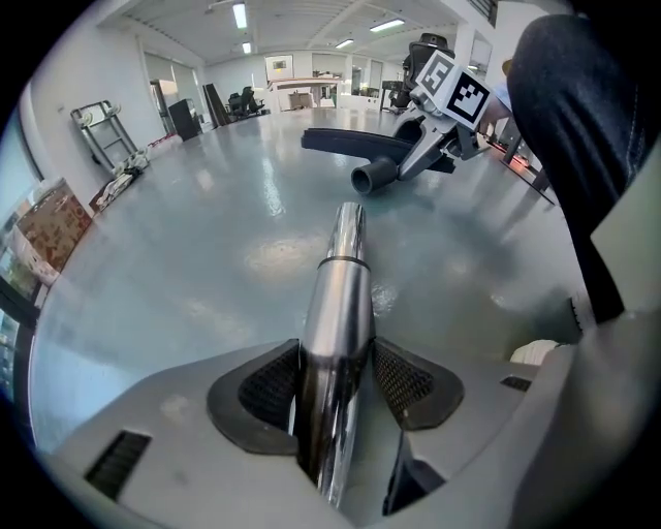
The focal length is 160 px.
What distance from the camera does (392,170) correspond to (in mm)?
206

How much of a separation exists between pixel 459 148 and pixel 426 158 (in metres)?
0.063

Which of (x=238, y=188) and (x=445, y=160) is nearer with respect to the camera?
(x=445, y=160)

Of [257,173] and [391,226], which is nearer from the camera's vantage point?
[391,226]

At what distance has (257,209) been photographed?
0.693 ft

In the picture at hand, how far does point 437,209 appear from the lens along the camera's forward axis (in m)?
0.221

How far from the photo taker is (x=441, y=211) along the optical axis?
0.219m

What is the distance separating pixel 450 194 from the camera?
24.9 cm

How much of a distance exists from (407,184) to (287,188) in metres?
0.215

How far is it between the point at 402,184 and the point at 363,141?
0.106 m

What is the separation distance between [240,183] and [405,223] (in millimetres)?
303

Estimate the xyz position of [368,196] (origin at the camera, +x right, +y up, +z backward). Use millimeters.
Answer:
(55, 104, -228)

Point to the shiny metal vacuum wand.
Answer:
(342, 306)

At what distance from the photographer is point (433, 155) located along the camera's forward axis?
17.6 centimetres

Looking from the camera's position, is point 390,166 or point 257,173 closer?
point 390,166

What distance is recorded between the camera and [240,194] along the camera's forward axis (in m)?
0.234

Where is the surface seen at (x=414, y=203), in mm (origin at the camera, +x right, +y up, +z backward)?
(131, 98, -226)

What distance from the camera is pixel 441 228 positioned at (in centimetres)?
19.8
